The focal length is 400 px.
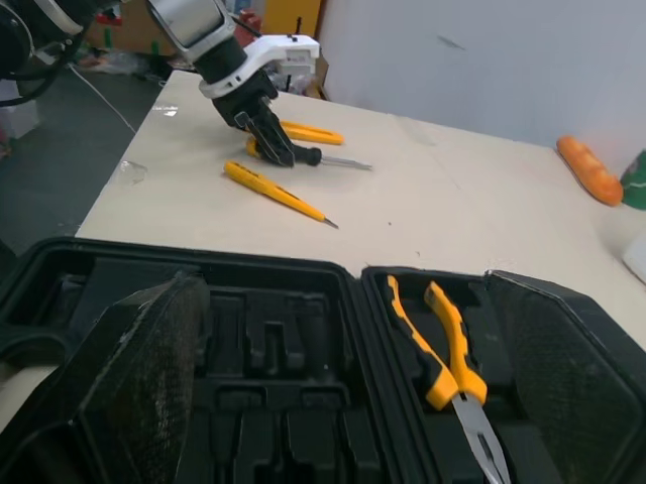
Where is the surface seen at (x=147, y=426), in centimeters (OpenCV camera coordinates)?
(-2.8, 3.0, 6.3)

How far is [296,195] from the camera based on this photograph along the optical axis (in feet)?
1.238

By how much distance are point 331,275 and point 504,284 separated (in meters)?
0.176

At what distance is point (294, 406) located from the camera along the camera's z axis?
194 mm

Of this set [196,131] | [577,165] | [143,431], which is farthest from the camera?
[577,165]

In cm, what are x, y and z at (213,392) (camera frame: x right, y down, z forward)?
(-5.3, 7.3, 19.1)

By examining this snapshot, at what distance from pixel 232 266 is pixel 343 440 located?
12.1 centimetres

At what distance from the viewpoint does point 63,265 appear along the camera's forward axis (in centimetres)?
22.5

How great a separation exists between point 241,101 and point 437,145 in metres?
0.354

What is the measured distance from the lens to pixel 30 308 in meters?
0.197

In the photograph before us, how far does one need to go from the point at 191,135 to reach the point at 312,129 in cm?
15.4

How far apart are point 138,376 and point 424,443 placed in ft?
0.528

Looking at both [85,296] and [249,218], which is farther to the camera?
[249,218]

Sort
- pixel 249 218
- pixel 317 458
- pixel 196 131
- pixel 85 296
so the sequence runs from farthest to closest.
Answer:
pixel 196 131
pixel 249 218
pixel 85 296
pixel 317 458

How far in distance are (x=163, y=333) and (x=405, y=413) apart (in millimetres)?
156

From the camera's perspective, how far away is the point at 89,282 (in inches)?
8.54

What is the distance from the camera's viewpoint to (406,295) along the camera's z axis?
0.930 feet

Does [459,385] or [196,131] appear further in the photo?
[196,131]

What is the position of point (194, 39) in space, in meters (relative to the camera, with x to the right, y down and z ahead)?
(-0.108, -0.172, 0.331)

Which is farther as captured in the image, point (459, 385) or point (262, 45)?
point (262, 45)

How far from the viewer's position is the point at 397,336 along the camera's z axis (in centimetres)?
23.6

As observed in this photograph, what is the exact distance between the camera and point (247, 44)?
0.377m

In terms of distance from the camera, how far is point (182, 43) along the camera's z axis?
1.086 ft
